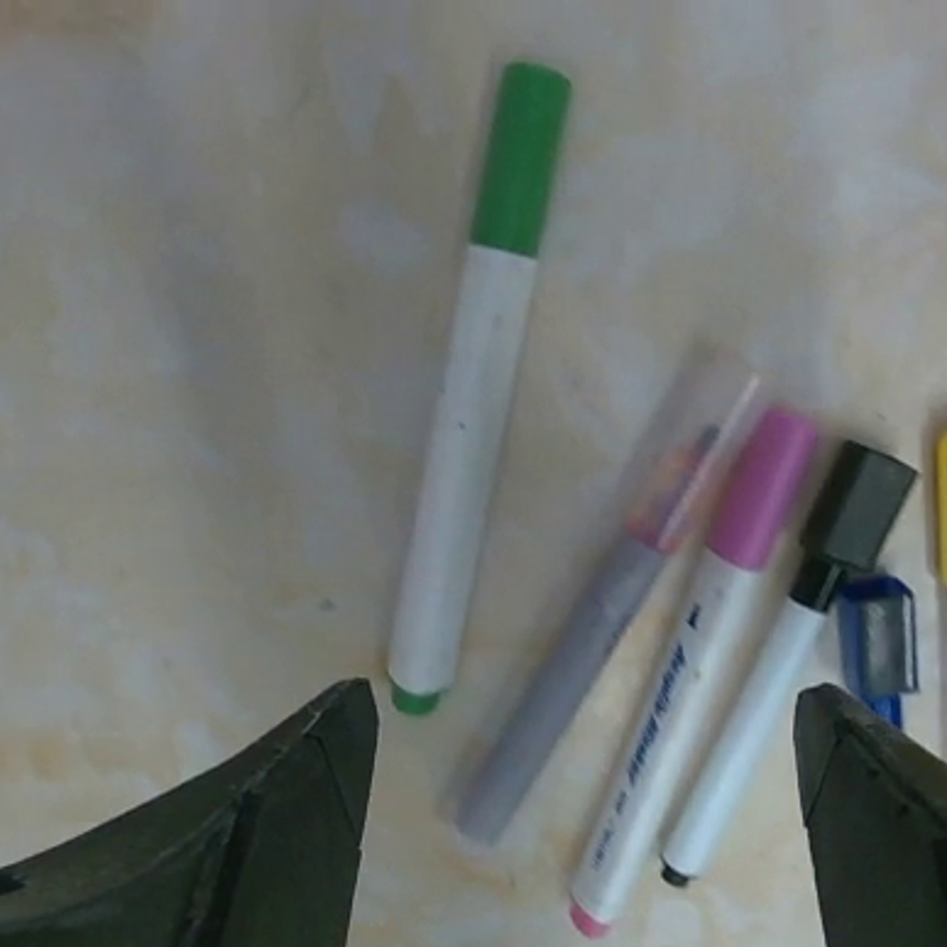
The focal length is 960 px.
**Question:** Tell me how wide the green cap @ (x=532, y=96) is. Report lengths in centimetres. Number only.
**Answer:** 1.1

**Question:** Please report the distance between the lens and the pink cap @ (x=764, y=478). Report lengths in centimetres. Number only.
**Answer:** 18.1

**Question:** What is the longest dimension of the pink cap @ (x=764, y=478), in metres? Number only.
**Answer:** 0.031

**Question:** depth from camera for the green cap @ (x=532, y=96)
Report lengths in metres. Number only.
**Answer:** 0.160

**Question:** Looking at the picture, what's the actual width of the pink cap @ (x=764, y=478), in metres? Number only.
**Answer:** 0.013

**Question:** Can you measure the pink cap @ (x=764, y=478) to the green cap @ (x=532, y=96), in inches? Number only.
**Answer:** 3.1

